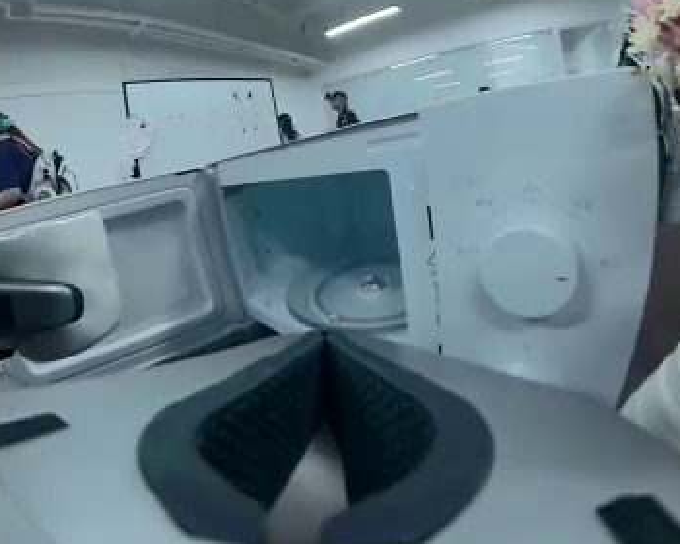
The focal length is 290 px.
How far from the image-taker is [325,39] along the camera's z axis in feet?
13.572

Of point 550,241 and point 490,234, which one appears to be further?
point 490,234

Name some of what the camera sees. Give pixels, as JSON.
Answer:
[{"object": "glass turntable", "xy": [360, 298]}]

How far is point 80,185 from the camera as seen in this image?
2187 millimetres

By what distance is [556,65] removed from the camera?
290.1 centimetres

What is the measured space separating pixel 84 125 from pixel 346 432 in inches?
138.20

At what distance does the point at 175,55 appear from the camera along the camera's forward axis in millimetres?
2601

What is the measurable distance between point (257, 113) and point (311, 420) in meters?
2.428

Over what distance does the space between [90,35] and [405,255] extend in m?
3.877

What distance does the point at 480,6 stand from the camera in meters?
2.935

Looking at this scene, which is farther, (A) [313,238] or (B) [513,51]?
(B) [513,51]

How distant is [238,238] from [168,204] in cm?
10.9

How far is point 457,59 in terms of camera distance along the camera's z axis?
348.2 cm

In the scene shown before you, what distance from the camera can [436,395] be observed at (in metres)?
0.078

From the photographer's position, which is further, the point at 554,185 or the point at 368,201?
the point at 368,201

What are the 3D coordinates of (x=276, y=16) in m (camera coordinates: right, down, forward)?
(-0.932, -3.693, 3.176)

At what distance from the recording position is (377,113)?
14.656ft

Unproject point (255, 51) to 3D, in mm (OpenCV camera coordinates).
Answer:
(-1223, -3086, 3287)
